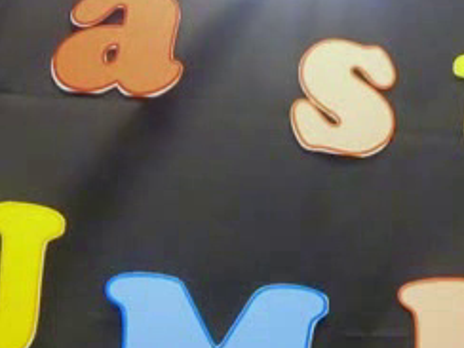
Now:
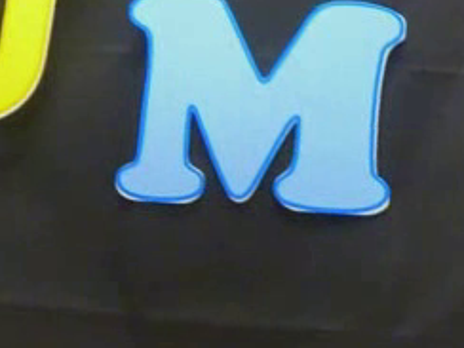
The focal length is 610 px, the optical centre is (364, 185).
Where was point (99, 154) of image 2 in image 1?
out of view
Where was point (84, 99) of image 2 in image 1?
out of view
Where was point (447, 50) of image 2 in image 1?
[362, 315]
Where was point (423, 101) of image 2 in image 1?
out of view
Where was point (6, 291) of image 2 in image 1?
out of view
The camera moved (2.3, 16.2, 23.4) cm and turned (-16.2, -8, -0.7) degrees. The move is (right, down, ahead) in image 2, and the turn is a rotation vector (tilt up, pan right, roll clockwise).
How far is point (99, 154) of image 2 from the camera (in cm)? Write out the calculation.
In image 1: out of view, so can't triangulate
Estimated depth ≈ 74.2 cm
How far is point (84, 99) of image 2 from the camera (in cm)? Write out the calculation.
In image 1: out of view, so can't triangulate
Estimated depth ≈ 72.7 cm
